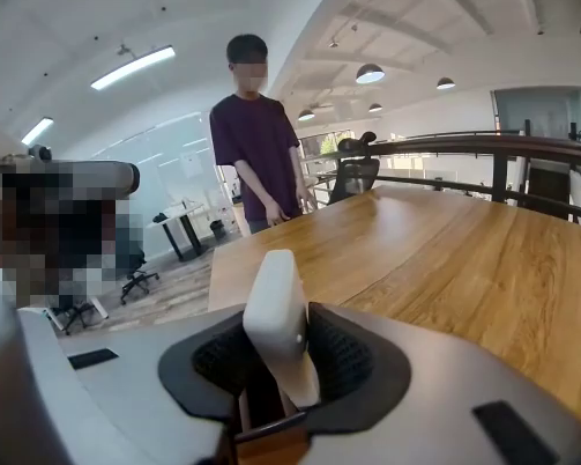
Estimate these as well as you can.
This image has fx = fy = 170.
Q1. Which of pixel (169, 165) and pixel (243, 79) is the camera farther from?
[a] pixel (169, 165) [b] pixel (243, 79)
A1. [a]

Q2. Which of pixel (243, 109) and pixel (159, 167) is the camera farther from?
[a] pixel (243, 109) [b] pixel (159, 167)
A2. [b]

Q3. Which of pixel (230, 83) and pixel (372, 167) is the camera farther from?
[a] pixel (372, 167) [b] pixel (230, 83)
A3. [b]

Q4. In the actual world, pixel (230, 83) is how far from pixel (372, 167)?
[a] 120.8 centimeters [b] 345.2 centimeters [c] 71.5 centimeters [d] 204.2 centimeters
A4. [b]

